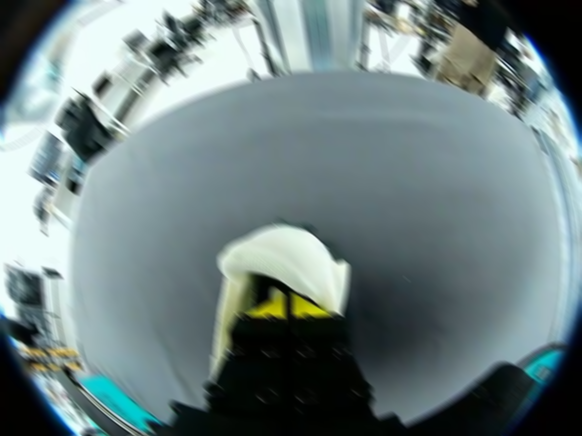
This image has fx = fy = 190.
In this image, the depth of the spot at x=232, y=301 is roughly 106 mm.
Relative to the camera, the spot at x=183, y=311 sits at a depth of 190 mm.
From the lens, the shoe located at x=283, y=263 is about 86 mm away.
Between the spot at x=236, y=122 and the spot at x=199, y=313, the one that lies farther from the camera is the spot at x=236, y=122.
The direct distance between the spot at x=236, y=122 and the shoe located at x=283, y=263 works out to 248 mm.
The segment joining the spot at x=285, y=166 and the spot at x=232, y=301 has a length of 159 mm.
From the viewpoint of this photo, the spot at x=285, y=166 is 215 mm away.
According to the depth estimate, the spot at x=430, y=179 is 181 mm from the camera.
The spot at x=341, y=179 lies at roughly 200 mm from the camera.
